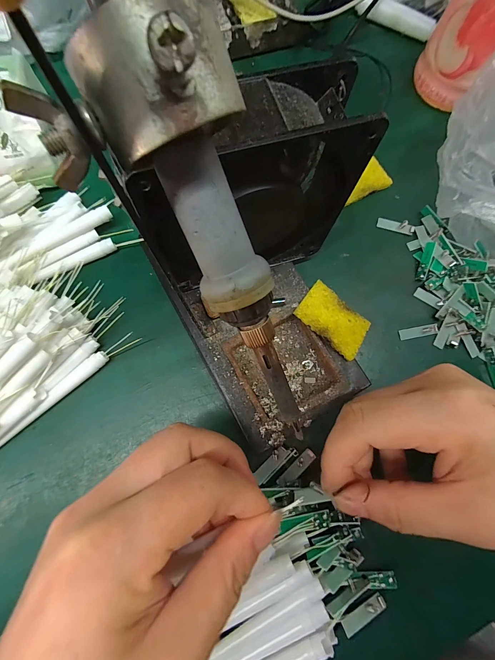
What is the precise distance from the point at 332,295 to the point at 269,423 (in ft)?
0.367

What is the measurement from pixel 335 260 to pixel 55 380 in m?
0.243

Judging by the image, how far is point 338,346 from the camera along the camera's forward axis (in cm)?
21.2

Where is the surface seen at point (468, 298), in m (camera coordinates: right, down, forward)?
(0.180, -0.026, 0.232)

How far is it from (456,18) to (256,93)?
0.266 meters

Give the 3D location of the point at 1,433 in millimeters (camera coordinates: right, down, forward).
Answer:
(-167, 70, 193)

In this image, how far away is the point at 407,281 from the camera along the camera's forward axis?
24.9cm

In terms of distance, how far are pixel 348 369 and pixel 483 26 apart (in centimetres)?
29.6

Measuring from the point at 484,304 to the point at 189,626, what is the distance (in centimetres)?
27.8

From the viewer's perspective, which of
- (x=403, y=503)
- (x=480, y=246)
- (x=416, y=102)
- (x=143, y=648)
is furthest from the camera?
(x=416, y=102)

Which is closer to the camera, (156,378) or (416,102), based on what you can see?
(156,378)

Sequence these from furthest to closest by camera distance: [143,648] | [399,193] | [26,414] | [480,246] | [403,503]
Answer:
[399,193] → [480,246] → [26,414] → [403,503] → [143,648]

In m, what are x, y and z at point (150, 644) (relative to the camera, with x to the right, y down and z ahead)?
(-0.030, 0.096, 0.087)

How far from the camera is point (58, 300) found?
220 millimetres

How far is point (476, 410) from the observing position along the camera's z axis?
0.114 metres

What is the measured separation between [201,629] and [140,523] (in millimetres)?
42

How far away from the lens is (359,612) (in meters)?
0.181

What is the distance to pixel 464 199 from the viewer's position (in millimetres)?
206

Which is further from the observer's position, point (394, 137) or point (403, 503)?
point (394, 137)

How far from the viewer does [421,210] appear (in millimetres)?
263

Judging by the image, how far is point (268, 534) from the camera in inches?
4.68

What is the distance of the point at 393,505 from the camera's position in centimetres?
12.7

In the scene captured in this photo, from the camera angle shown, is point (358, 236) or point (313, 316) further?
point (358, 236)
